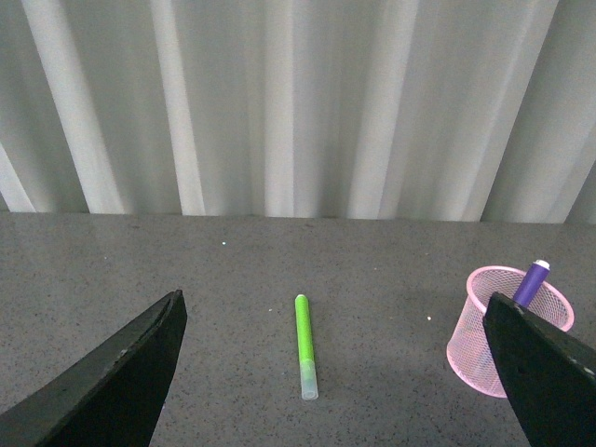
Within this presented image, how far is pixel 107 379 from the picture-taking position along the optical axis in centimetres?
6.6

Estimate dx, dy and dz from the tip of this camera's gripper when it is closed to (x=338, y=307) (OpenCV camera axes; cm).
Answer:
(4.2, 7.7, 36.4)

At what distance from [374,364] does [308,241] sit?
0.241 m

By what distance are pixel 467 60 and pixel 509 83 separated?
6.8 cm

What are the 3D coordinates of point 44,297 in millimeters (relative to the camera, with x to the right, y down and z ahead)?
(-315, 85, 458)

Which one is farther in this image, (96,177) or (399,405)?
(96,177)

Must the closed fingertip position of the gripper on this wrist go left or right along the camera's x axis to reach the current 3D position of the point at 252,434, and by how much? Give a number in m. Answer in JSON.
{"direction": "left", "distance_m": 0.048}

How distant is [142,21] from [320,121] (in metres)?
0.285

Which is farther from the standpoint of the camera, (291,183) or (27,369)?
(291,183)

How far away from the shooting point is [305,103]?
0.542 metres

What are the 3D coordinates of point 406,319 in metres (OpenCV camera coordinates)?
(0.133, 0.112, 0.454)

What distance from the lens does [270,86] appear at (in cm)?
53.8

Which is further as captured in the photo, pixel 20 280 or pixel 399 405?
pixel 20 280

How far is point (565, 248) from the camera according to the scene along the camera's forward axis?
23.93 inches

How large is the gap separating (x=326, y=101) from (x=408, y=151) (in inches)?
6.21

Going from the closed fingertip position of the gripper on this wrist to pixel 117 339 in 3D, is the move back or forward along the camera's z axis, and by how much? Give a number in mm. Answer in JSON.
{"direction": "back", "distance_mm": 25}

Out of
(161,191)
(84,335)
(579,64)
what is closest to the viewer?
(84,335)

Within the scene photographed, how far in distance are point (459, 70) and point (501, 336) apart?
1.865 ft

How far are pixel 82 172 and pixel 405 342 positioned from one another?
1.796 ft

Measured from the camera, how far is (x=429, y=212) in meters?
0.694

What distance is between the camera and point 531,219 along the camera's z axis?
67.5 centimetres

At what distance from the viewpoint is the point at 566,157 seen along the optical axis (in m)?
0.593

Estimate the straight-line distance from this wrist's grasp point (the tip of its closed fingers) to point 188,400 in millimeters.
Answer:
307

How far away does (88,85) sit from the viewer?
519 mm

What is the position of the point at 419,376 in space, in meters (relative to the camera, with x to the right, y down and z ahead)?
(0.127, 0.154, 0.385)

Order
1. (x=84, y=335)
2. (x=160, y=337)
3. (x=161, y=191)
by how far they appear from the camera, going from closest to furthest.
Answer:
(x=160, y=337) < (x=84, y=335) < (x=161, y=191)

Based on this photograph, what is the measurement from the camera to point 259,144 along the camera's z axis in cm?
61.8
